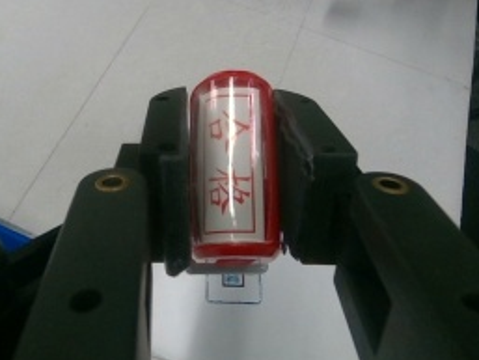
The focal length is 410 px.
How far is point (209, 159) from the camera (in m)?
0.102
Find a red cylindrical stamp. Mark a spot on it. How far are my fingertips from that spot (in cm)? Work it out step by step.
Where the fingertips would meet: pixel (219, 144), depth ≈ 10.8 cm
Red cylindrical stamp: pixel (232, 124), depth ≈ 10.3 cm
Forward = object depth - fingertip depth = 10.3 - 10.8 = -0.5 cm
Right of the fingertips ≈ 0.3 cm
Down from the fingertips ≈ -0.5 cm
Total distance = √(forward² + right² + down²) = √((-0.5)² + 0.3² + (-0.5)²) = 0.8 cm
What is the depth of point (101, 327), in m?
0.050
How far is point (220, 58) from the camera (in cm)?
23.6
